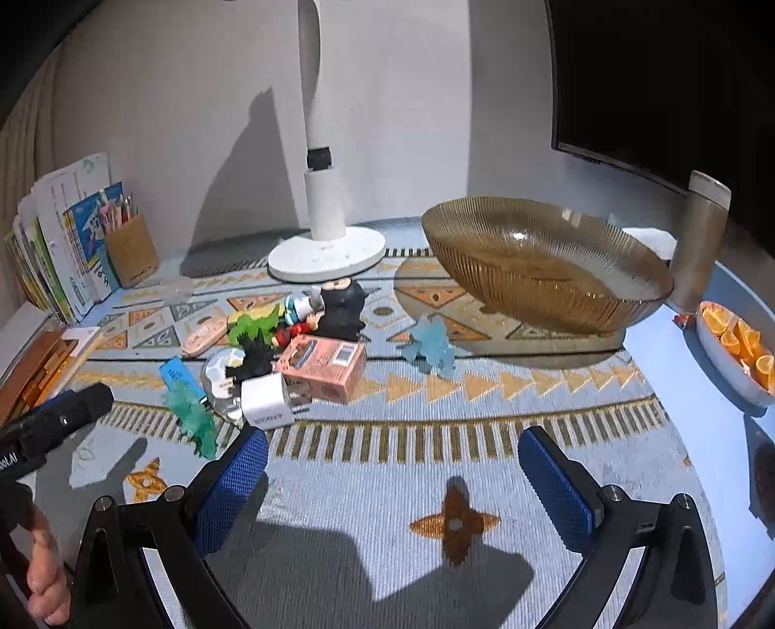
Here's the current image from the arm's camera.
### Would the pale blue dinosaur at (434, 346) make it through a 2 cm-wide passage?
nope

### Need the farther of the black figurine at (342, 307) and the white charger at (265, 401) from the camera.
the black figurine

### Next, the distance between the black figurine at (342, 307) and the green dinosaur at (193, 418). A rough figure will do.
14 cm

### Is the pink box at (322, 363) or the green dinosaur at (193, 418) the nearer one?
the green dinosaur

